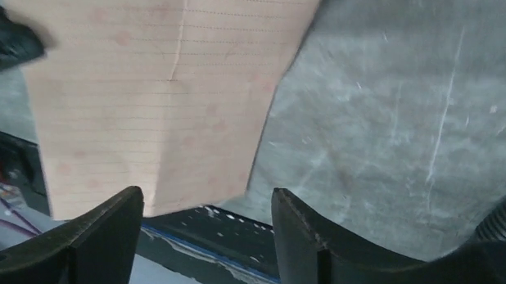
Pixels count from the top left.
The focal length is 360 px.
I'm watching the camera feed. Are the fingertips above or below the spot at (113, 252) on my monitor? The fingertips appear above the spot at (113, 252) in the shot.
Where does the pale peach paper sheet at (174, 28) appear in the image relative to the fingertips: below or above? The pale peach paper sheet at (174, 28) appears above the fingertips in the image.
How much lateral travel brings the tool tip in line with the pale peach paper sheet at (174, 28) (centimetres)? The left/right gap between the gripper fingers and the pale peach paper sheet measures 1.7 cm to the left.
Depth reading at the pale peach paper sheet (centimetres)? In this image, the depth of the pale peach paper sheet is roughly 17.2 cm.
